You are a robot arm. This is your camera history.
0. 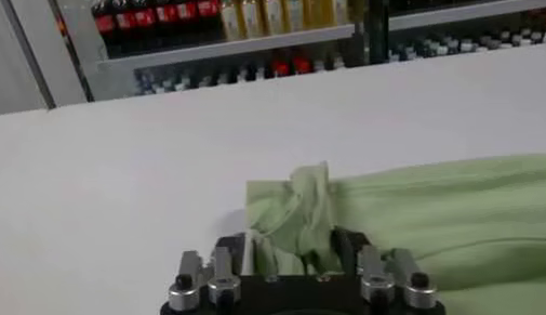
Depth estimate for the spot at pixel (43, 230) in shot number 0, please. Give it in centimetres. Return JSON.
{"estimate_cm": 31.9}
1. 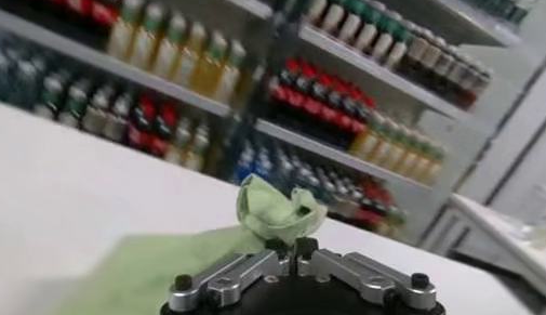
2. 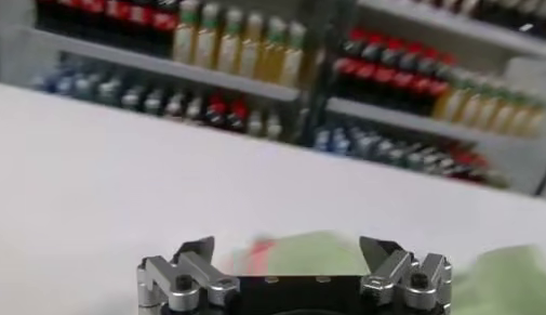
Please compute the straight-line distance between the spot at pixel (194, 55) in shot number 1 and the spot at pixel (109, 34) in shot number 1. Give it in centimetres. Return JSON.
{"estimate_cm": 26.9}
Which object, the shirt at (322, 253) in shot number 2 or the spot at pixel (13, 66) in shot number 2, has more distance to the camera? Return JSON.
{"estimate": "spot at pixel (13, 66) in shot number 2"}
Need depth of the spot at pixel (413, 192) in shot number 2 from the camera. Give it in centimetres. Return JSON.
{"estimate_cm": 51.3}
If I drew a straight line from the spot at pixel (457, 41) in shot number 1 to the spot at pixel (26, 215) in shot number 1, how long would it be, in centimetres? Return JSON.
{"estimate_cm": 190.1}
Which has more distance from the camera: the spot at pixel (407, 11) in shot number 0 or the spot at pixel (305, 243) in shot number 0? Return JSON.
{"estimate": "spot at pixel (407, 11) in shot number 0"}
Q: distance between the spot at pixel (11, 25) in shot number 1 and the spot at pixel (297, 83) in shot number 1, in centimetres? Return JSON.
{"estimate_cm": 90.6}
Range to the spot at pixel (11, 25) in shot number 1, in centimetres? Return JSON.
{"estimate_cm": 101.2}
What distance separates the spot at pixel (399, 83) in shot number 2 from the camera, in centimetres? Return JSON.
{"estimate_cm": 127.6}
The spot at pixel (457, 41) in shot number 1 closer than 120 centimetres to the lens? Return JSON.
{"estimate": false}
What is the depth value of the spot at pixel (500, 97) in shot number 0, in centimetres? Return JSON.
{"estimate_cm": 41.1}
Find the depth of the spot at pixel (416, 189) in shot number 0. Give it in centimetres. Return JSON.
{"estimate_cm": 28.6}
